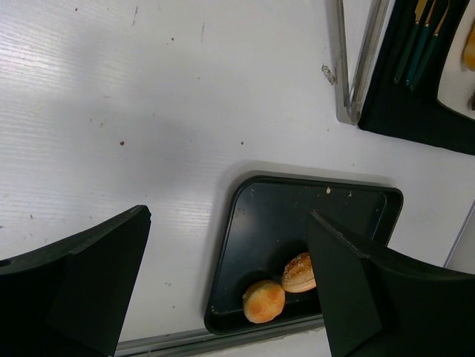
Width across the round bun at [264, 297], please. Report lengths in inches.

2.5 in

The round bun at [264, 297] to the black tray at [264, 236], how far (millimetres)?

88 mm

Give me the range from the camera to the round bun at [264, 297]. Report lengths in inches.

16.2 in

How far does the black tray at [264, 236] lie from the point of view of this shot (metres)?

0.414 m

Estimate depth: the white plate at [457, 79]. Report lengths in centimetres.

47.1 cm

